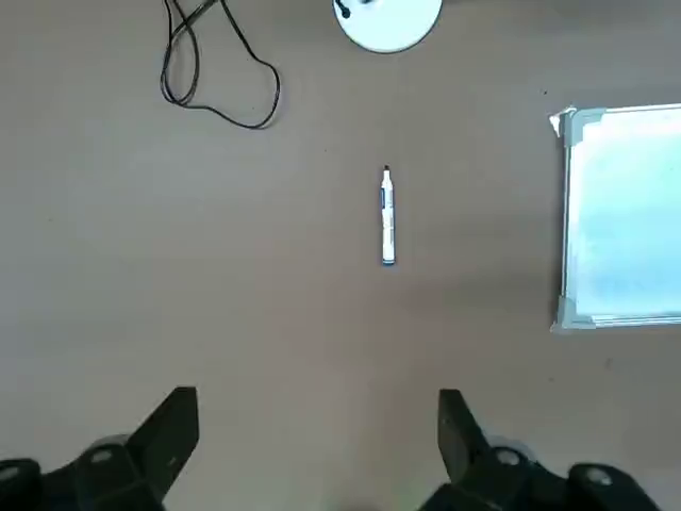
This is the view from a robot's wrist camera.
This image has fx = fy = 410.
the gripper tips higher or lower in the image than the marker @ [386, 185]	lower
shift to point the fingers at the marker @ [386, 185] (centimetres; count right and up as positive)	(6, 10)
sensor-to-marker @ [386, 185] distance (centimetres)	56
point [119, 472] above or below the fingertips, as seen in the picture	below
